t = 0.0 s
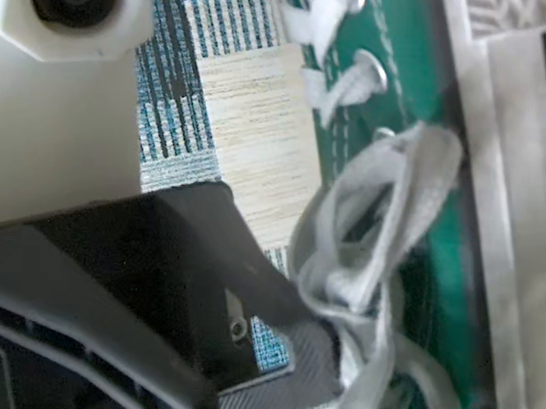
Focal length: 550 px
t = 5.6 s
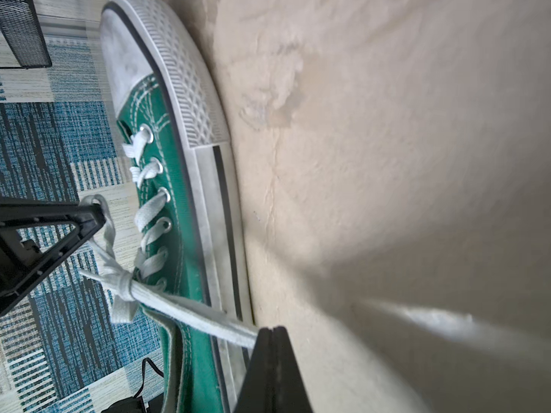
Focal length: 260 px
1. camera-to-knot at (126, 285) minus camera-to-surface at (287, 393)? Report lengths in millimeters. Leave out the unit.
75
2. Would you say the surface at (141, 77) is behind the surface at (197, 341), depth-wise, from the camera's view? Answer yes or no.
No
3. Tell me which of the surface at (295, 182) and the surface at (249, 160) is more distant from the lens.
surface at (249, 160)
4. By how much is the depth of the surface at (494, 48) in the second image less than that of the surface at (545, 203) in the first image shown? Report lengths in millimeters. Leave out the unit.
37
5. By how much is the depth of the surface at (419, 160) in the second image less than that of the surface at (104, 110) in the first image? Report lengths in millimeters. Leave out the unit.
122
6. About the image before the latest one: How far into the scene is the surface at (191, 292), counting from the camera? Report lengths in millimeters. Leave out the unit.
169
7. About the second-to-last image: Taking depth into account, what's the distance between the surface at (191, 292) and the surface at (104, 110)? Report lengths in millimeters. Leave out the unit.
58
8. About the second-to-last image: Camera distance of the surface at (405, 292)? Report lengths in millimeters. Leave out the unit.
113
